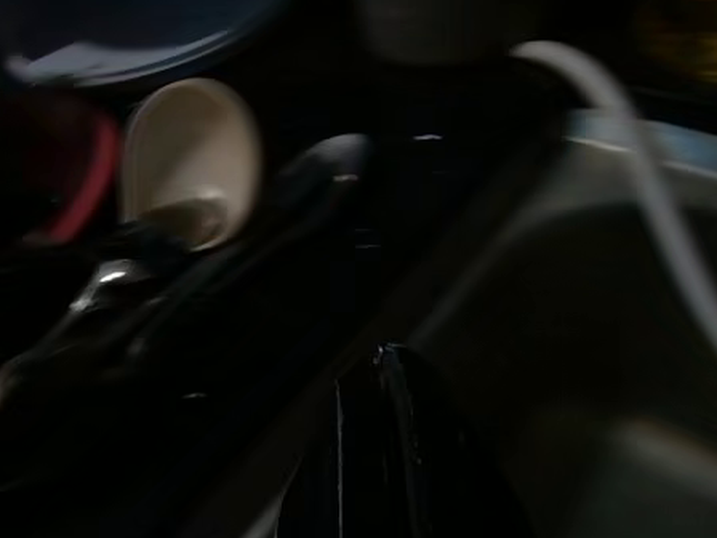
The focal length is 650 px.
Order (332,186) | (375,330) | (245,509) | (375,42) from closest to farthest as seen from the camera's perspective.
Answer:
(245,509), (375,330), (332,186), (375,42)

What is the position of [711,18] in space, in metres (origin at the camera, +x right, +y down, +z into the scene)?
(0.163, -0.116, 0.305)

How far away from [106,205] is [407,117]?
0.513ft

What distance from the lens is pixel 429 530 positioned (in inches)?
2.74

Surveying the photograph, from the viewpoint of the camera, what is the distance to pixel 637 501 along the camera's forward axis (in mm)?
390

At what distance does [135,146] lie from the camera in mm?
287

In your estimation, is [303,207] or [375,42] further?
[375,42]

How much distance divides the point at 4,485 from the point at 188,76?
0.855ft

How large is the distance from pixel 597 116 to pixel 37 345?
0.277 m

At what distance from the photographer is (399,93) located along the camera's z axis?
348 millimetres

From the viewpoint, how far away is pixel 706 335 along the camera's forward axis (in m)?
0.320

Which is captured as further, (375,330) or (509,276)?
(509,276)

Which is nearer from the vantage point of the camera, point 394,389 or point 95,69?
point 394,389

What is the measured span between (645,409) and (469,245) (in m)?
0.186

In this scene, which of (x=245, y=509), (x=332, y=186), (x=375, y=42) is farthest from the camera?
(x=375, y=42)

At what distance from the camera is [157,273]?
0.868 feet

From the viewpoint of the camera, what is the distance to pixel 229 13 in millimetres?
405

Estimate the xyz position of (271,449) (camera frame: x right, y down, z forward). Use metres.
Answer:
(-0.031, 0.063, 0.225)

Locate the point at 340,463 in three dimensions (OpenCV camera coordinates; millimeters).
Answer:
(-2, 24, 78)

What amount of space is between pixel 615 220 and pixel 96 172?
253 mm

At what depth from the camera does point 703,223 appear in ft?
0.974

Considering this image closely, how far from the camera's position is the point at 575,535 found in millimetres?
384

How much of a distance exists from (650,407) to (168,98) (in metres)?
0.317
